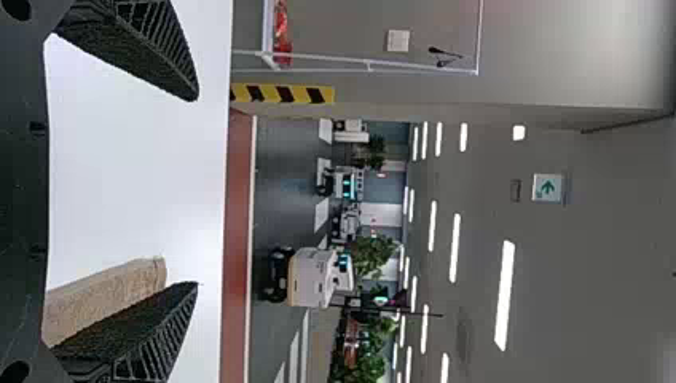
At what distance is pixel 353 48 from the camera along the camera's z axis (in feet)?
6.75

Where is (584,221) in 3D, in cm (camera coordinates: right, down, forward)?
(189.3, 23.8, 263.1)

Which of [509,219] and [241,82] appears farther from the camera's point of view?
[509,219]

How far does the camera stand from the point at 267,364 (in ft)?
12.76

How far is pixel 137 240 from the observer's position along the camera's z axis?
37.9cm

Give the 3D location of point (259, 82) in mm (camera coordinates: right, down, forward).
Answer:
(-484, -661, 2112)

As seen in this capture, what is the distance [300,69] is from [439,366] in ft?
22.47

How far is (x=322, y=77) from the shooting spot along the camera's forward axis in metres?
2.08

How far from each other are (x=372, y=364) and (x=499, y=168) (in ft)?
25.97

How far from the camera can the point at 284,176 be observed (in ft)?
14.03

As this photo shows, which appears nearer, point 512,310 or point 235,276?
point 235,276

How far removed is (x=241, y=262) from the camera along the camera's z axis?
9.844ft

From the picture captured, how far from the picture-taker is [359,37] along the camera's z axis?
205.1 cm

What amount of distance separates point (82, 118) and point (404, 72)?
73.47 inches

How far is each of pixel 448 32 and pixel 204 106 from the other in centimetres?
188.0

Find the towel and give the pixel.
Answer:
[112, 294]

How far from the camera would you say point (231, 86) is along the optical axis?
213.3 cm
